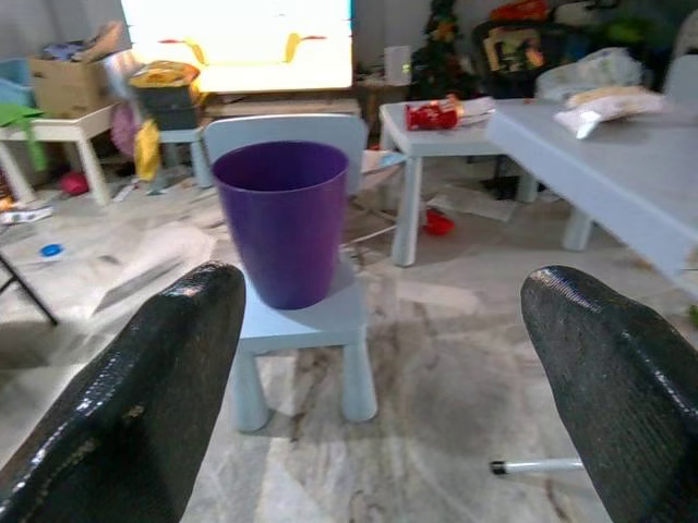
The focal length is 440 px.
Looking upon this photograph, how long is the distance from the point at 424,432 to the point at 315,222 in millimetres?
561

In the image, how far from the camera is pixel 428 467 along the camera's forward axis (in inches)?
37.65

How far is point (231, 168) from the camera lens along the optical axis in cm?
93.8

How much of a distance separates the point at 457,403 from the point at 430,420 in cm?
8.9

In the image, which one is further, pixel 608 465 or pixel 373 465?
pixel 373 465

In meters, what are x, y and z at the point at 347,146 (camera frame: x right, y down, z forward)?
(-0.002, -0.249, 1.029)

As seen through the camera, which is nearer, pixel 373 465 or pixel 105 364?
pixel 105 364

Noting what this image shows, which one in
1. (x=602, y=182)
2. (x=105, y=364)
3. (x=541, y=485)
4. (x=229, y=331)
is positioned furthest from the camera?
(x=541, y=485)

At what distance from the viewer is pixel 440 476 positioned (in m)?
0.939

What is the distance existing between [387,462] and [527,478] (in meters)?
0.293

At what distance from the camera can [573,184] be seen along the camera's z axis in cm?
46.0

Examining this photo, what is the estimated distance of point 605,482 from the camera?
75 millimetres

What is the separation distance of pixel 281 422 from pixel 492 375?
55.7 cm

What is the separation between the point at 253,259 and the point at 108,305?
838 mm

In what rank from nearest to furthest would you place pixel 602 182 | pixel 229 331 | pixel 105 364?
pixel 105 364 → pixel 229 331 → pixel 602 182

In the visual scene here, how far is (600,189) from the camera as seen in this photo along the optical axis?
0.421m

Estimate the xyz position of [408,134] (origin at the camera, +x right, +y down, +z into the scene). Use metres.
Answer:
(0.195, -0.387, 1.439)

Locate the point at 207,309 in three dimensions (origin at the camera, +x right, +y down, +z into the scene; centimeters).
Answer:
(-2.4, 0.9, 7.5)

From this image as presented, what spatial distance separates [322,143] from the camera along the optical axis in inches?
40.18

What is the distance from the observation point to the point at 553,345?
8.9cm

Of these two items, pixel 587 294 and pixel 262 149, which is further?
pixel 262 149

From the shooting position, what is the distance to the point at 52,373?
1.217 meters

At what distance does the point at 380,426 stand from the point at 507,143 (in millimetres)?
731
